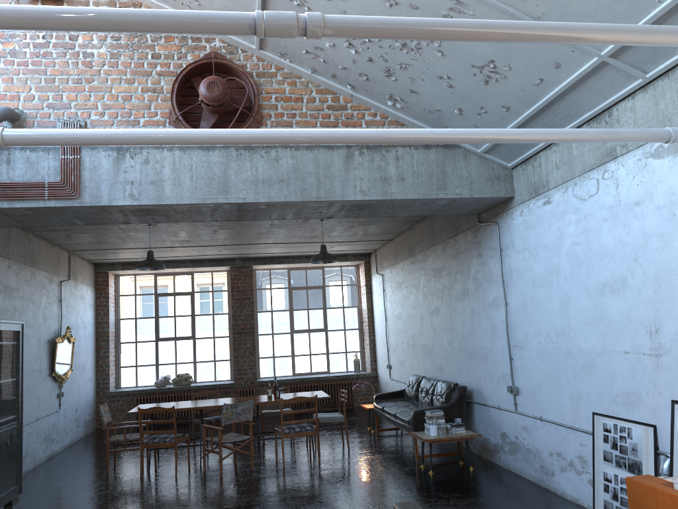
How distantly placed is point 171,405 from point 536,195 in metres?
6.51

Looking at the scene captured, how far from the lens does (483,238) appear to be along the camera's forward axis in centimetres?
820

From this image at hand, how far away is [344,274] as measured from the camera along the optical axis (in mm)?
16052

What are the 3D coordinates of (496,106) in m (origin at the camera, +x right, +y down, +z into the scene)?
(1.63, -1.53, 6.08)

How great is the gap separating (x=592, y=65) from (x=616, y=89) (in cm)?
38

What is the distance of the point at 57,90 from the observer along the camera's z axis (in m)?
6.60

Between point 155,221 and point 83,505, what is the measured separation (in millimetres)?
3576

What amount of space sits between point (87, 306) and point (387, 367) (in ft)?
23.1

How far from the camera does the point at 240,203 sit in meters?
6.72

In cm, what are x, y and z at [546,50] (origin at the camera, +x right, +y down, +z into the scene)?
(175, -172, 495)

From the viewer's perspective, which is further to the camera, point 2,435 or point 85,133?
point 2,435

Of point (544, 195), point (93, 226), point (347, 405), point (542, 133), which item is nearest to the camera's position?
point (542, 133)

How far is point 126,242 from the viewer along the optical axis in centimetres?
1151

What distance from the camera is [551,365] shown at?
6510 millimetres

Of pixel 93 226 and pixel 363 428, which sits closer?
pixel 93 226

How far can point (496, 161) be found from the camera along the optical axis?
23.6 feet

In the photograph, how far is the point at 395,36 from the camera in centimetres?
237

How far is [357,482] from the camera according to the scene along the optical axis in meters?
7.45

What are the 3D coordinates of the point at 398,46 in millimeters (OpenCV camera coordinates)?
(582, -2021, 5698)

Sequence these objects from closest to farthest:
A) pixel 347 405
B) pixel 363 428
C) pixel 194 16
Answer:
pixel 194 16 → pixel 363 428 → pixel 347 405

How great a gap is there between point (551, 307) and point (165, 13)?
17.8 feet

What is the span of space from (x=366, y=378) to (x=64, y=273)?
24.7ft

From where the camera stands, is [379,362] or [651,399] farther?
[379,362]
